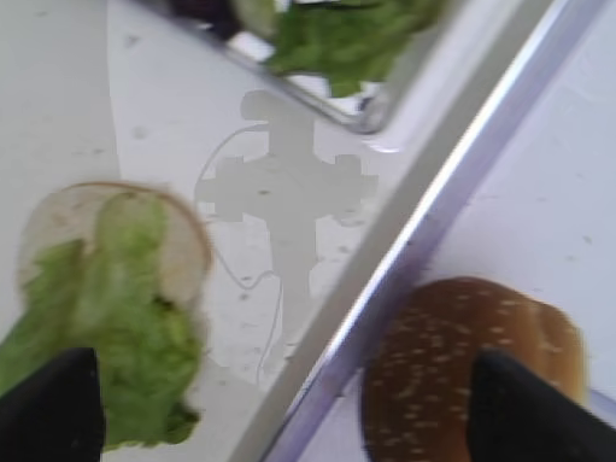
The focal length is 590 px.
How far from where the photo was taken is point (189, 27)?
10.21 inches

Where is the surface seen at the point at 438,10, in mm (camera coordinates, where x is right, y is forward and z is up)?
(49, 225, 83)

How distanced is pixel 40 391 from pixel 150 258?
170 millimetres

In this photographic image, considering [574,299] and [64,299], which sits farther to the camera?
[574,299]

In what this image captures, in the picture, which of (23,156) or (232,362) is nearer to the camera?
(23,156)

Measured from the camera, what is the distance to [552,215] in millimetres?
283

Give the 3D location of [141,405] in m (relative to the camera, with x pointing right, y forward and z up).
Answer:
(-0.075, 0.264, -0.079)

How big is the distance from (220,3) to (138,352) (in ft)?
0.52

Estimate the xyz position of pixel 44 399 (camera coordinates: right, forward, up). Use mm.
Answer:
(-42, 93, -27)

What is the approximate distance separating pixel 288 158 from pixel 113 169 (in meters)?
0.08

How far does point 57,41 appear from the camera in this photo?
25.9 centimetres

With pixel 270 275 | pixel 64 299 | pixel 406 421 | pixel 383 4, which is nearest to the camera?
pixel 406 421

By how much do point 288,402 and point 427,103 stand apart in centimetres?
16.0

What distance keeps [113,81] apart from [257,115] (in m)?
0.07

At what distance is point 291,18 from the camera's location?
0.806 feet

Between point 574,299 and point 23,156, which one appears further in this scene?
point 574,299

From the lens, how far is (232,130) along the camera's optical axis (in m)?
0.27

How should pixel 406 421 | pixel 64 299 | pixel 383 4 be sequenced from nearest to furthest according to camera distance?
pixel 406 421, pixel 383 4, pixel 64 299

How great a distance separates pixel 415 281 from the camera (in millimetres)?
287

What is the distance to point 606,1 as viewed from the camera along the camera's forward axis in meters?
0.26

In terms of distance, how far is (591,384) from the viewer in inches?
11.85

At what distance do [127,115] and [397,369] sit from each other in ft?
0.53

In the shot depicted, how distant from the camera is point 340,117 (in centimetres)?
26.9
